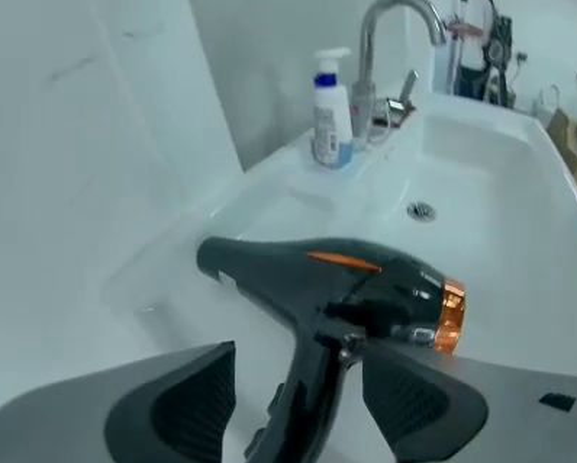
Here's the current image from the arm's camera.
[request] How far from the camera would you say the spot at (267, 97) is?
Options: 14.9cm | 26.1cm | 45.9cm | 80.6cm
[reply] 45.9cm
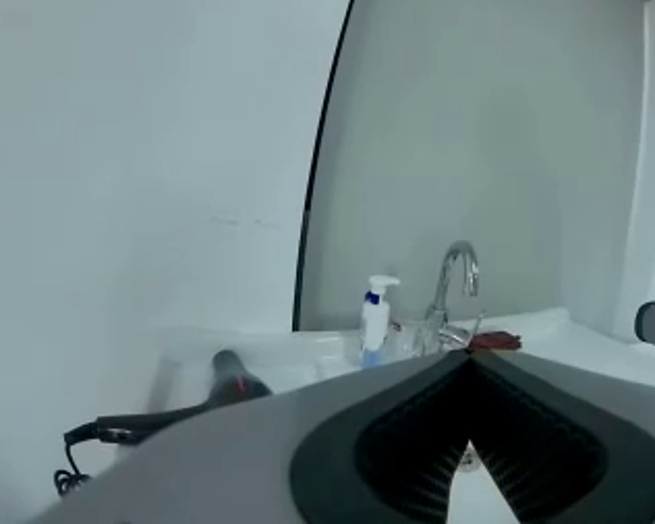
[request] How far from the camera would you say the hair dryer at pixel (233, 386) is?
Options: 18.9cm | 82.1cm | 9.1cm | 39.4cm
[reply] 39.4cm
